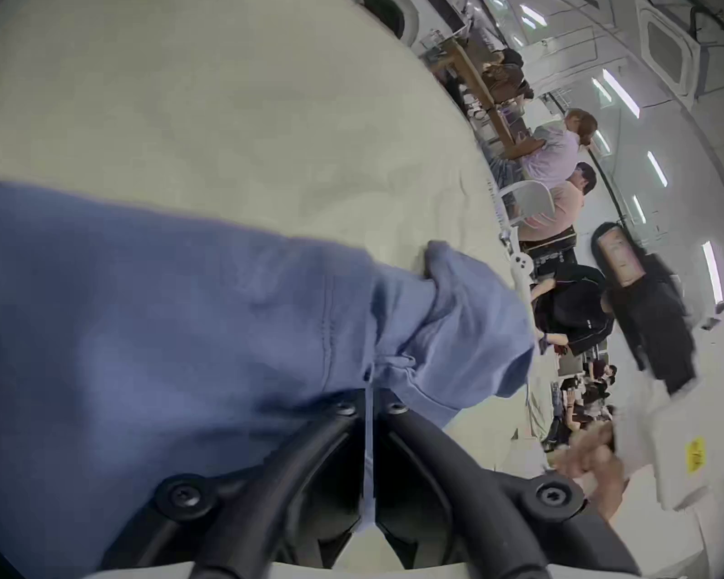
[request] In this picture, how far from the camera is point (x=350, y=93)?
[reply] 21.2 cm
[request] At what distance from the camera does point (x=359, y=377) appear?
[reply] 12.0 cm
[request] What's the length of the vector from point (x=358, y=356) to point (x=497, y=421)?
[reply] 30.0 cm
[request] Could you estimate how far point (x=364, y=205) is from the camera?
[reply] 18.3 cm
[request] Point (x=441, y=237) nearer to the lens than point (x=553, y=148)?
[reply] yes
